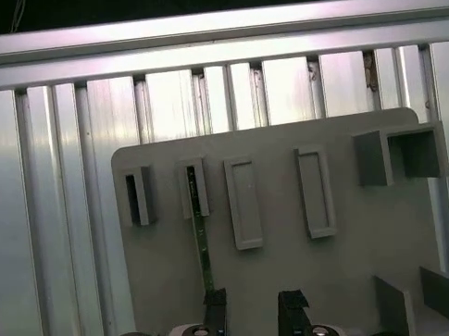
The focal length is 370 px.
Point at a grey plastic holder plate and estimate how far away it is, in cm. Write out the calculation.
Position in the image: (292, 222)
Endpoints: (129, 275), (434, 231)
Size in the image = sqrt((434 - 129)**2 + (275 - 231)**2) = 308 px
True size ~ 20.6 cm
Distance = focal length * true size / size in the image = 370 * 20.6 / 308 = 24.7 cm
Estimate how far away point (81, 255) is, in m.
0.245
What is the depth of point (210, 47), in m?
0.250
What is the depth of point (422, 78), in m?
0.258
